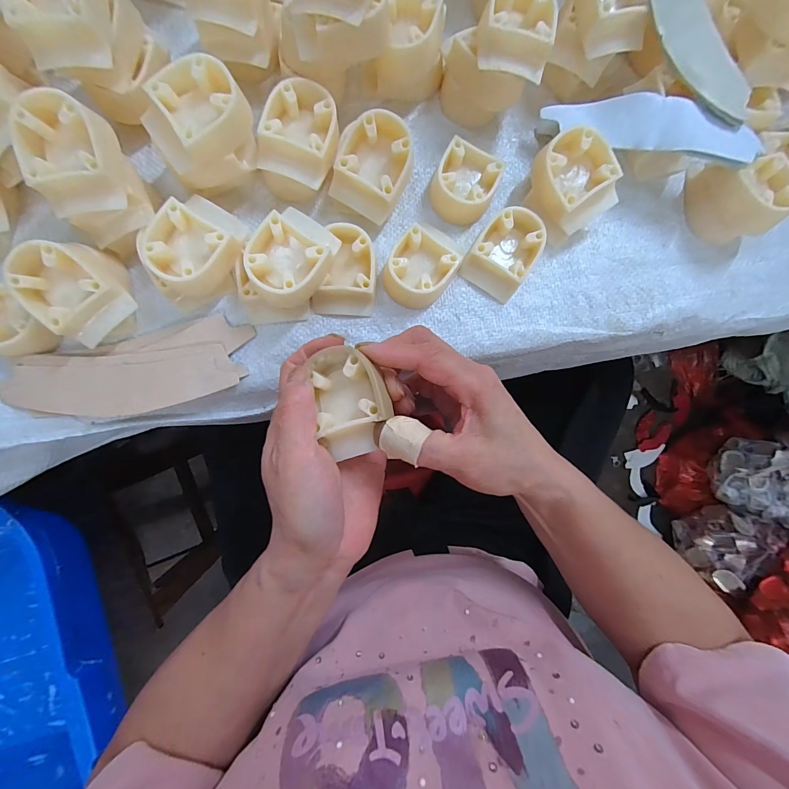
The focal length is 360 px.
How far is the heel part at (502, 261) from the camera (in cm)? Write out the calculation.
Endpoints: (532, 211), (479, 289)
Physical size: about 7.1 cm
Apparent size = sqrt((532 - 479)^2 + (289 - 211)^2) = 94 px
Depth = focal length * physical size / apparent size = 360 * 7.1 / 94 = 27.2 cm
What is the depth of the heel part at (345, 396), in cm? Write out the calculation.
Endpoints: (343, 345), (343, 461)
Physical size: about 6.6 cm
Apparent size = 461 - 345 = 116 px
Depth = focal length * physical size / apparent size = 360 * 6.6 / 116 = 20.5 cm
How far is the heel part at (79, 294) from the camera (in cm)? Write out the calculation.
Endpoints: (20, 244), (117, 326)
Physical size: about 8.4 cm
Apparent size = sqrt((117 - 20)^2 + (326 - 244)^2) = 127 px
Depth = focal length * physical size / apparent size = 360 * 8.4 / 127 = 23.8 cm
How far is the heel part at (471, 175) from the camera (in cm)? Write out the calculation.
Endpoints: (480, 150), (445, 221)
Physical size: about 6.1 cm
Apparent size = sqrt((480 - 445)^2 + (221 - 150)^2) = 79 px
Depth = focal length * physical size / apparent size = 360 * 6.1 / 79 = 27.8 cm
